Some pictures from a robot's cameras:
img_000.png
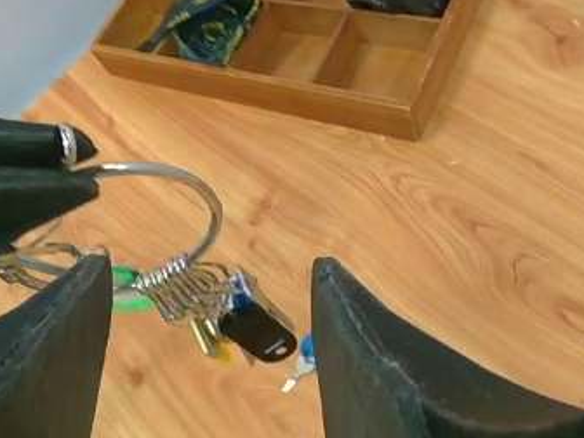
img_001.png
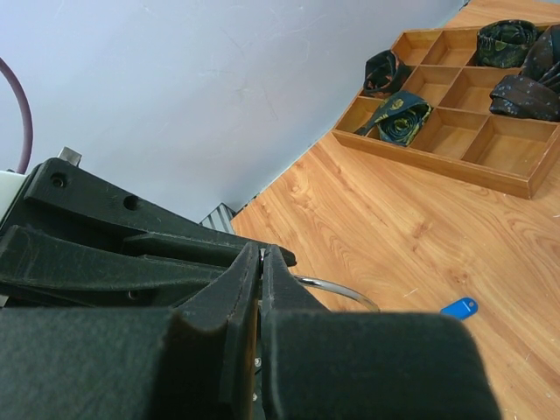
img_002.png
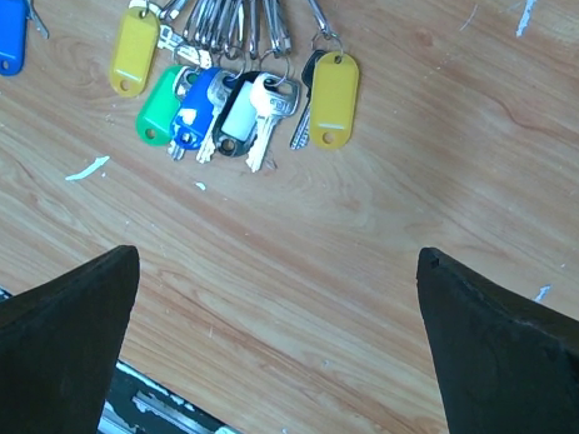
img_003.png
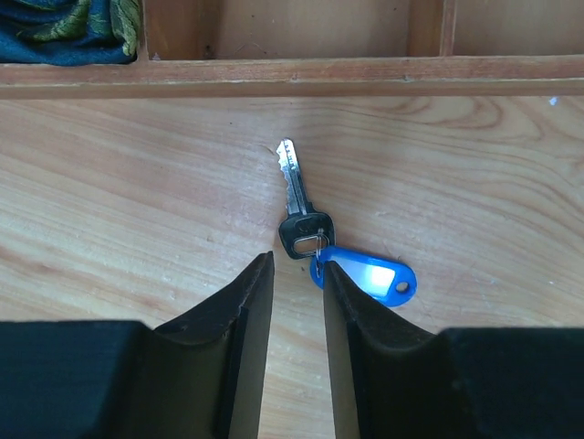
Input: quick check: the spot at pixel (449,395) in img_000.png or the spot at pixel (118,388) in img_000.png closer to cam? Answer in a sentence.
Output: The spot at pixel (449,395) in img_000.png is closest.
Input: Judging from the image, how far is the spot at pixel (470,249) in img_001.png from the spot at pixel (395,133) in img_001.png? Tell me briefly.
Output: About 222 mm.
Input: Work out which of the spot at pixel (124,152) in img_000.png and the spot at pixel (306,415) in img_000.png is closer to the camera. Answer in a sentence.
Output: It's the spot at pixel (306,415) in img_000.png.
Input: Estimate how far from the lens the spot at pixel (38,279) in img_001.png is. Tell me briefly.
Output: Close to 136 mm.
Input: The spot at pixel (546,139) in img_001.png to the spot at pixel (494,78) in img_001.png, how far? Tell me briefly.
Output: Around 134 mm.
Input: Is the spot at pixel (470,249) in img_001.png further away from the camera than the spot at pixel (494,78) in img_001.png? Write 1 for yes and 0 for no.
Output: 0
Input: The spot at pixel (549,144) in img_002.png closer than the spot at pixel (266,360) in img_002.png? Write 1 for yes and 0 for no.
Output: 1
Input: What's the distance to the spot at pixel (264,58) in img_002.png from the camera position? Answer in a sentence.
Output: I'd say 248 mm.
